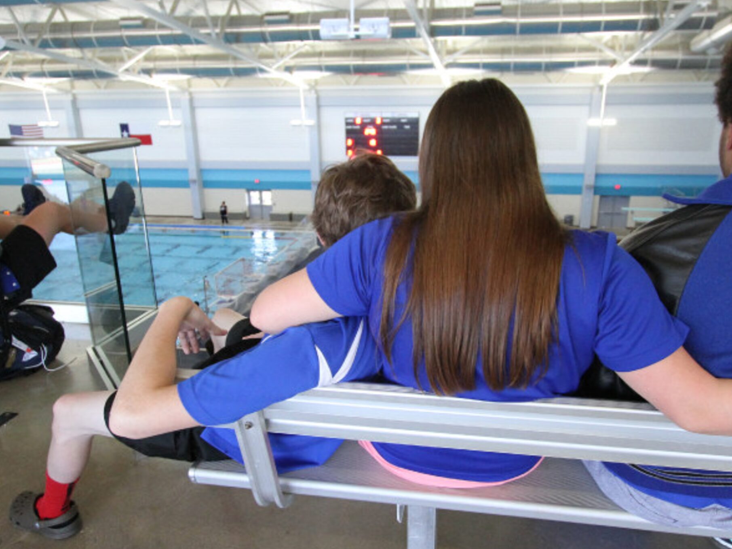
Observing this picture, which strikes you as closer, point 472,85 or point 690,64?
point 472,85

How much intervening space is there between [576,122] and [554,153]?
3.01 feet

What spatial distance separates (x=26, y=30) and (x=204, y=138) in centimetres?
625

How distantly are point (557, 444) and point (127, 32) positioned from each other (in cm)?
1177

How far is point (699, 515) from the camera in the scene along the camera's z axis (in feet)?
3.48

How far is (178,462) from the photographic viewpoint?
6.50ft

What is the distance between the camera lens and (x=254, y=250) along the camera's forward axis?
14.8 metres

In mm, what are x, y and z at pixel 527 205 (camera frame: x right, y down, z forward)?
(264, -110, 890)

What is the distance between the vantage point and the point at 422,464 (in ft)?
3.78

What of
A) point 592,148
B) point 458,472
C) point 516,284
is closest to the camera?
point 516,284

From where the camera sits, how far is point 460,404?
0.95 meters

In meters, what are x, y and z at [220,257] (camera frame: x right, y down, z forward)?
(-3.77, -0.41, 14.41)

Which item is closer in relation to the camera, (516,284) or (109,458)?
(516,284)

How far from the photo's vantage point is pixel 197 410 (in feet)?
3.27

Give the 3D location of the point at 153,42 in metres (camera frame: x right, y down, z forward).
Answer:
(-4.03, -4.40, 10.83)

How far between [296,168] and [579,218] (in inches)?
322

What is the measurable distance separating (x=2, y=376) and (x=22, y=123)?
18729 mm

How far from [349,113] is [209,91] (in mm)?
4310

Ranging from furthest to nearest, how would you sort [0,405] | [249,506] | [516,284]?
[0,405], [249,506], [516,284]

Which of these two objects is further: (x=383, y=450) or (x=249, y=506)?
(x=249, y=506)

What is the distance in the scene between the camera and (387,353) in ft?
3.28

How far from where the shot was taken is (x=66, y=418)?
1.35 m

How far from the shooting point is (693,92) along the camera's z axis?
13.3m
